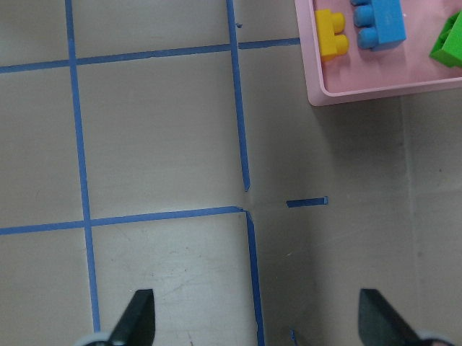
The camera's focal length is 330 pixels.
### how far left right up down to get on the yellow block
Roughly is fine.
Right: 117 millimeters, then up: 229 millimeters

### How much more must the gripper move forward for its fingers to be level with the yellow block? Roughly is fine.
327 millimeters

